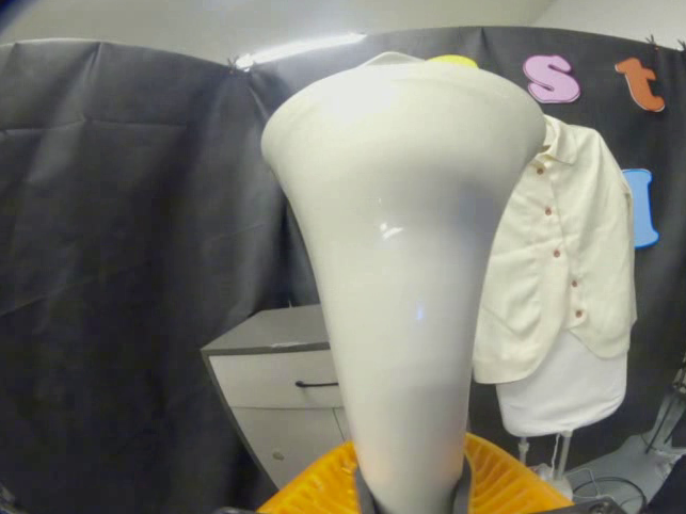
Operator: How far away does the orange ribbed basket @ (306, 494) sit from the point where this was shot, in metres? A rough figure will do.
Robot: 0.08
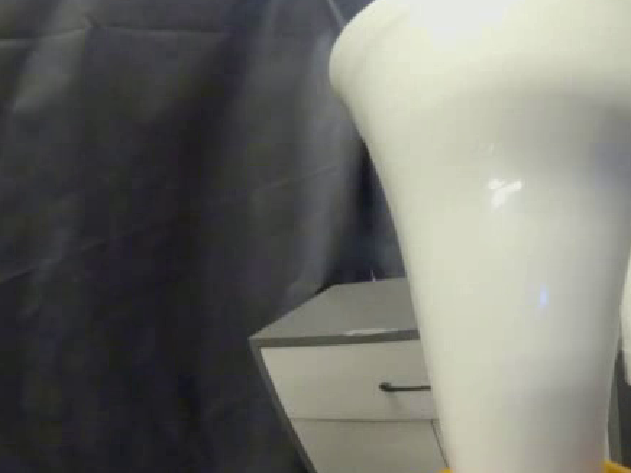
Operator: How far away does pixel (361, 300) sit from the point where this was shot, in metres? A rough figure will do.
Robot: 0.72
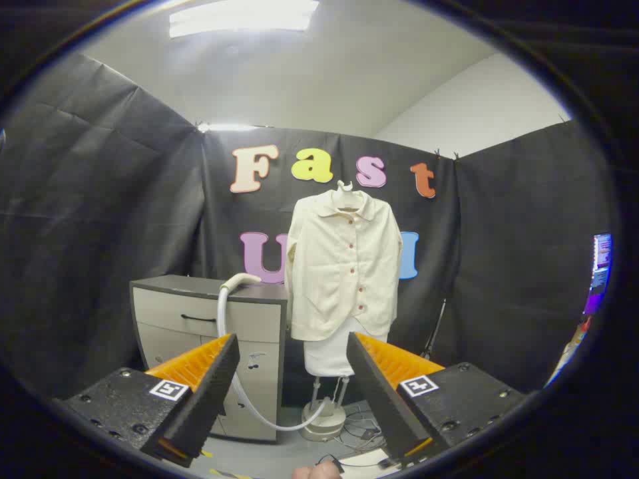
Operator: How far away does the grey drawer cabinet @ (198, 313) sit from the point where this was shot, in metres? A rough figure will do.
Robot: 0.51
